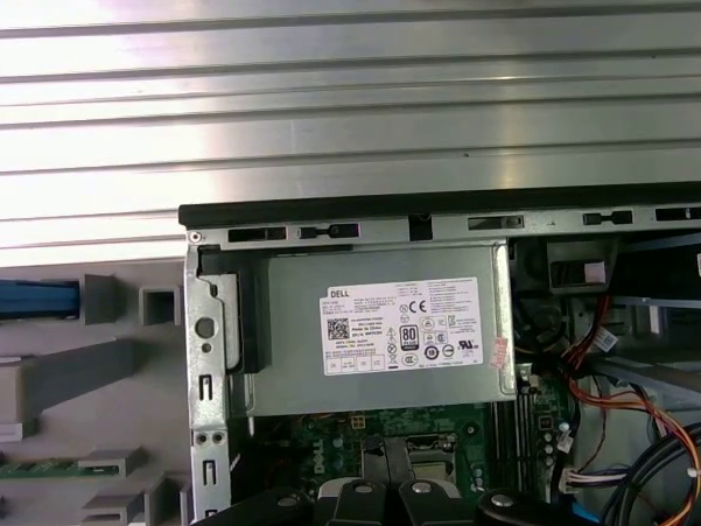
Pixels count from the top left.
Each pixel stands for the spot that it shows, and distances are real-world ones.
Prompt: The point at (16, 222) from the point at (673, 455), distance?
Response: 51.8cm

Prompt: At what distance from the camera does the point at (485, 353) appear?
Response: 22.1cm

Prompt: I'm trying to figure out if the point at (673, 455) or the point at (493, 434) is closer to the camera. Which?
Response: the point at (673, 455)

Prompt: Figure out whether the point at (614, 474) or the point at (78, 416) is nearer the camera.
Response: the point at (614, 474)

Prompt: What's the spatial distance between the point at (100, 492) and the point at (78, 416)?
Response: 6.2cm

Prompt: depth of the point at (16, 222)
Response: 38.3cm

Prompt: The point at (100, 492) is how far from the camera?
Response: 36.1cm

